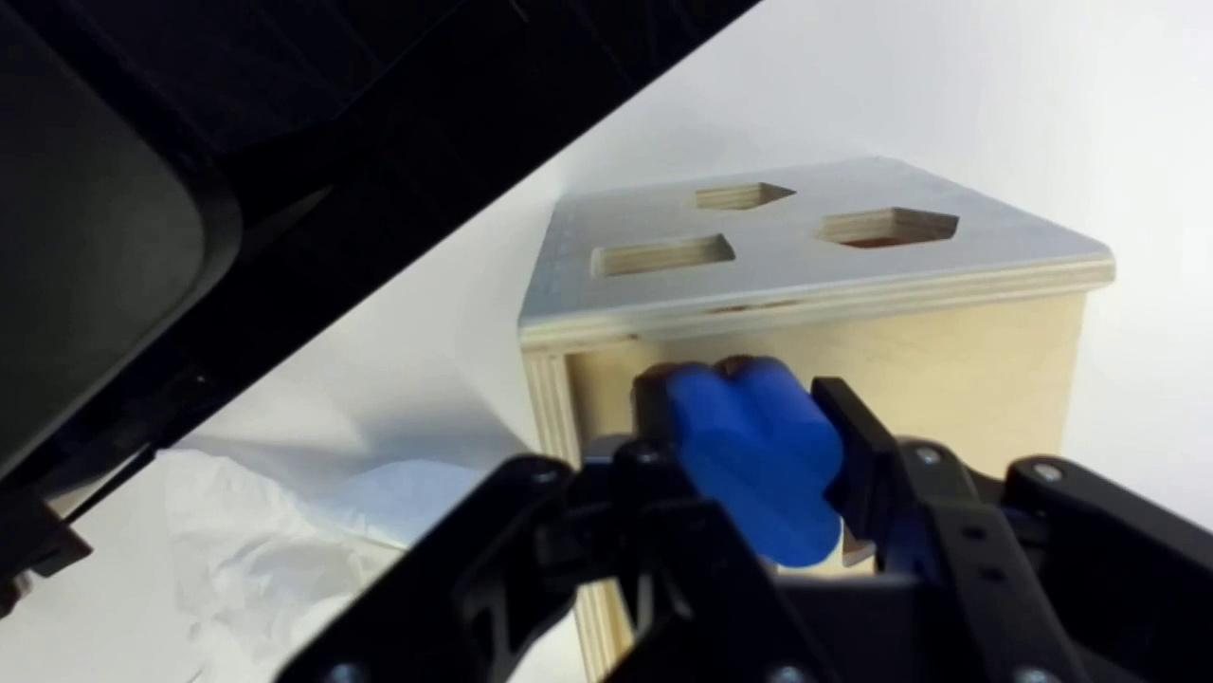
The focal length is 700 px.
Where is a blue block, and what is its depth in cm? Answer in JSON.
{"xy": [757, 465], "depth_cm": 14.5}
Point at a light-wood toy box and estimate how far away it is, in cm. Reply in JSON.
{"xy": [967, 370], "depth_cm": 18.4}
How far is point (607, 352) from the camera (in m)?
0.176
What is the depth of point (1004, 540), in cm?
9.5
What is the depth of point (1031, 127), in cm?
29.4
